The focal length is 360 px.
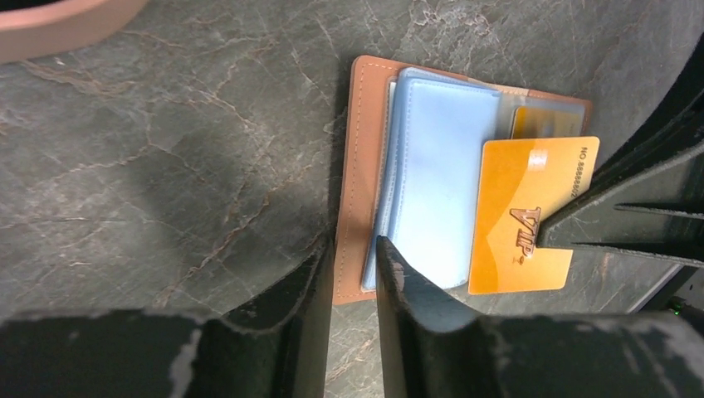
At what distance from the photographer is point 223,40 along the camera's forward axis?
0.117 m

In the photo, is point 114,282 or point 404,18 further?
point 404,18

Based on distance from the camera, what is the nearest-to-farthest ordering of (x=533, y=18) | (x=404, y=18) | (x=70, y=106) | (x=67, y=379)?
(x=67, y=379) → (x=70, y=106) → (x=404, y=18) → (x=533, y=18)

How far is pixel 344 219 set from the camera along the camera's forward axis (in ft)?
0.498

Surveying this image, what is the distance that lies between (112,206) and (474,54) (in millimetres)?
160

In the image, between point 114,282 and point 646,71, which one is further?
point 646,71

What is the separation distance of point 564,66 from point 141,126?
0.694ft

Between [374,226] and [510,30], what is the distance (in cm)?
11.9

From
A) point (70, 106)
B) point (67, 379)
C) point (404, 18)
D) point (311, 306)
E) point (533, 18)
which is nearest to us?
point (67, 379)

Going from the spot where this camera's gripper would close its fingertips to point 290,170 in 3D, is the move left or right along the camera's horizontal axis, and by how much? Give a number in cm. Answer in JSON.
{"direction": "left", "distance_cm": 2.4}

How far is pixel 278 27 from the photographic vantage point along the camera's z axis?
0.124 meters

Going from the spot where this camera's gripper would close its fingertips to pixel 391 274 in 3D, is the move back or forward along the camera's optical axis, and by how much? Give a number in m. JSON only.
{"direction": "back", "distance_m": 0.049}

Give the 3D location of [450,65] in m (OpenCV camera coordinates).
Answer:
(0.042, -0.061, 0.163)

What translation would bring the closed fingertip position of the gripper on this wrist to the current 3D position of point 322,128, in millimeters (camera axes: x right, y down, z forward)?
(-12, -47, -10)

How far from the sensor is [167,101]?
0.113 meters

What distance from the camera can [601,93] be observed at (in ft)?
0.737

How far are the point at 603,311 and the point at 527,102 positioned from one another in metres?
0.215

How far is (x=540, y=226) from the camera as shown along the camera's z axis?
178 millimetres

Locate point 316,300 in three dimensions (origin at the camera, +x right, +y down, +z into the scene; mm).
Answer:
(-10, 25, 88)

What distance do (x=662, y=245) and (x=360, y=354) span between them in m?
0.156

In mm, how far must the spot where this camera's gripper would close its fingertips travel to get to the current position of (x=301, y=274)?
51

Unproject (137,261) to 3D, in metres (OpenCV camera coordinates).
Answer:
(-0.073, 0.020, 0.119)

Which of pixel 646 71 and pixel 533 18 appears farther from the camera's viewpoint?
pixel 646 71

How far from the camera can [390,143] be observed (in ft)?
0.497

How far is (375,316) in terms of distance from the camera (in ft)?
0.572

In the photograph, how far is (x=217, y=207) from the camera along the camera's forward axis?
127 mm
